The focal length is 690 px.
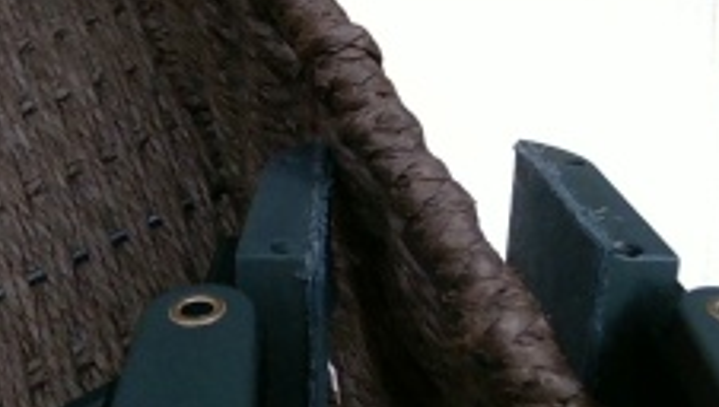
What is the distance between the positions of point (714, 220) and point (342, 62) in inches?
7.25

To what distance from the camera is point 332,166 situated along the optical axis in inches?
3.97

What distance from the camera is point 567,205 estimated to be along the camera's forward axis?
85mm

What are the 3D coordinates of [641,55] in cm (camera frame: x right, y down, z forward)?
(10.7, -5.7, 25.9)

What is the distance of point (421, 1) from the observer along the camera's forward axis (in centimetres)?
25.7

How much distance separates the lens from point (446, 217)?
0.083m

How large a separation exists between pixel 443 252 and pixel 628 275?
0.80 inches

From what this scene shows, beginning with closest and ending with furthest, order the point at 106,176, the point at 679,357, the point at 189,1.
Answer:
1. the point at 679,357
2. the point at 189,1
3. the point at 106,176

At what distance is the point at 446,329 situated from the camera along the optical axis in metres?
0.084

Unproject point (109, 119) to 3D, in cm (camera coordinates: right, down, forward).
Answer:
(-7.6, -2.6, 20.8)

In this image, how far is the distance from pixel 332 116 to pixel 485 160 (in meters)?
0.142

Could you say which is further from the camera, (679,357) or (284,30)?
(284,30)

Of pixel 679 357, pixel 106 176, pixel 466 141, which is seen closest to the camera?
pixel 679 357

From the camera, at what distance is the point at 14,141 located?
202mm

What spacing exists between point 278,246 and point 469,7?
0.668 ft

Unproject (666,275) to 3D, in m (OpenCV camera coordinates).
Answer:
(0.033, 0.008, 0.074)

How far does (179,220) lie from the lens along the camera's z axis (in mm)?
198

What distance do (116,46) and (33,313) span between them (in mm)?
88

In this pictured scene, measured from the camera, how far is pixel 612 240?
0.250 feet

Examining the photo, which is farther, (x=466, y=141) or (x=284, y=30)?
(x=466, y=141)

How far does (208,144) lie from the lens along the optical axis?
20.7 cm

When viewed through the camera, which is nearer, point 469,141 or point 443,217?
point 443,217

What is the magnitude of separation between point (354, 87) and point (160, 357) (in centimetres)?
4.5
